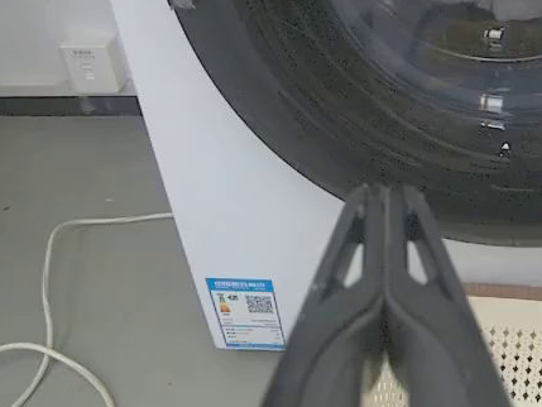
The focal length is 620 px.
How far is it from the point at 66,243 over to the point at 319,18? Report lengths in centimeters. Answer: 66.1
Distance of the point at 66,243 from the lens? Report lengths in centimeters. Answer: 98.6
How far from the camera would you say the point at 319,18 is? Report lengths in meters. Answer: 0.444
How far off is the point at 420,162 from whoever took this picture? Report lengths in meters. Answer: 0.463
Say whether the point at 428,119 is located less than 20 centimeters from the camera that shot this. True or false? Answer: False.
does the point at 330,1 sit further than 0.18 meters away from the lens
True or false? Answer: True.
